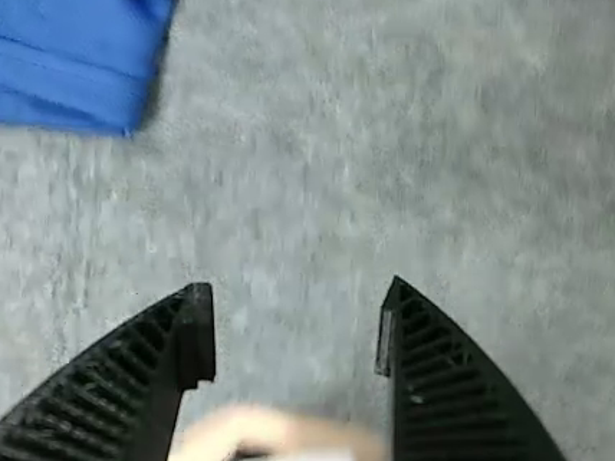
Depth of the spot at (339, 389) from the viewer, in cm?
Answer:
24.3
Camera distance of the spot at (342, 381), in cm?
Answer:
24.2
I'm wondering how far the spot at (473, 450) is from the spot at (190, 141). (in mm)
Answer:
167
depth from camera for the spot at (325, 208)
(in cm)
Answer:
23.5
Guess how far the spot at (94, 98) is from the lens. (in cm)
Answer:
21.2
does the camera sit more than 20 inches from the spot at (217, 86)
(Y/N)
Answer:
N
